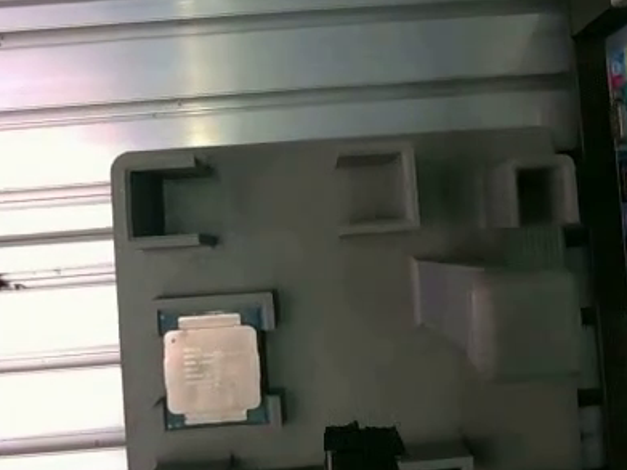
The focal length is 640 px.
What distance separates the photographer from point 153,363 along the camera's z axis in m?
0.30

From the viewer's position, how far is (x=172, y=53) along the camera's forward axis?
0.31 metres

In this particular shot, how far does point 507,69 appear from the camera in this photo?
0.31 meters

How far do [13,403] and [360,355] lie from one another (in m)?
0.17

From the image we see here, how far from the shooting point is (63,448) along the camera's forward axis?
12.29 inches

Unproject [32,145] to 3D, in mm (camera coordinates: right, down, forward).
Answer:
(-138, -44, 311)

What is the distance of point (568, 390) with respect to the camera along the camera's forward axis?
1.011ft

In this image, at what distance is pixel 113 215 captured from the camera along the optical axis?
0.30m

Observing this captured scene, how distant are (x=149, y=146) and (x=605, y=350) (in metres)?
0.24

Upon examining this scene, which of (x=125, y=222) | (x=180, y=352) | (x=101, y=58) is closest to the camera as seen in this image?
(x=125, y=222)

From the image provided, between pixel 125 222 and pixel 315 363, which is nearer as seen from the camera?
pixel 125 222

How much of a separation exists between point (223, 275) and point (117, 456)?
0.336 ft

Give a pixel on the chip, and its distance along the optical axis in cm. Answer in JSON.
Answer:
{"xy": [212, 364], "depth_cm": 29.1}

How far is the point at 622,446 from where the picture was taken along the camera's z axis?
0.30 meters

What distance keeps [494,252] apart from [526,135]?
0.196ft

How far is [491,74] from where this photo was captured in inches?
12.30

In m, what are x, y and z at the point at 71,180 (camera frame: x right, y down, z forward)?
(-0.119, -0.027, 0.311)
